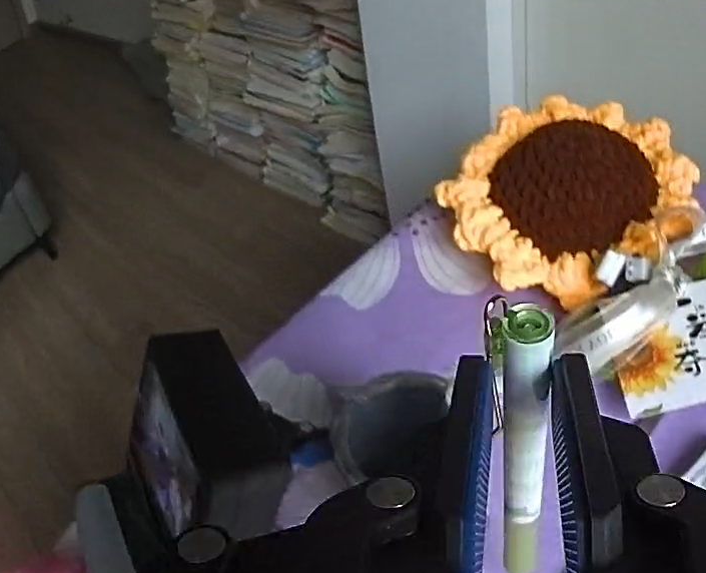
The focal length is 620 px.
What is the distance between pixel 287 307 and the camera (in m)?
1.25

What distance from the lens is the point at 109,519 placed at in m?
0.23

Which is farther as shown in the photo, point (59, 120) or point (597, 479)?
point (59, 120)

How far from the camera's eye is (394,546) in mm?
78

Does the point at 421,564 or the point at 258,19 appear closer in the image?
the point at 421,564

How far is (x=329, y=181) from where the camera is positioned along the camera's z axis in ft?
4.47

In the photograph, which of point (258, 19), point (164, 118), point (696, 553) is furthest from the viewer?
point (164, 118)

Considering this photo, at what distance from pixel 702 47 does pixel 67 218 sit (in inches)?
63.49

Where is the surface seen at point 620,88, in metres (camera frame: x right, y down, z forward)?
(0.339, -0.256, 0.713)

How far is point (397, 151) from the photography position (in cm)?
100.6

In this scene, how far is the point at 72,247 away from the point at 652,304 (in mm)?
1507

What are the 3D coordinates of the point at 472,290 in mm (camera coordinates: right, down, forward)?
(91, 3, 470)

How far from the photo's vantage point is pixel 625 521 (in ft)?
0.24

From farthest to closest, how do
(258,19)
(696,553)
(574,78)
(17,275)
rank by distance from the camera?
1. (17,275)
2. (258,19)
3. (574,78)
4. (696,553)

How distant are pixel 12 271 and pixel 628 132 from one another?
155.6cm

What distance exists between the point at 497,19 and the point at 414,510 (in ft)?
2.54

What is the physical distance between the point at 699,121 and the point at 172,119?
168.5 cm

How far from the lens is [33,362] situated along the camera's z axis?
1255mm

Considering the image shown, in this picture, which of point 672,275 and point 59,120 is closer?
point 672,275

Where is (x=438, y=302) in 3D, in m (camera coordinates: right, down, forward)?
(0.064, 0.012, 0.467)

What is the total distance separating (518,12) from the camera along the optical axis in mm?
749

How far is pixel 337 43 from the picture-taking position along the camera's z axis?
1098mm

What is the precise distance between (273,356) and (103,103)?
6.763 ft
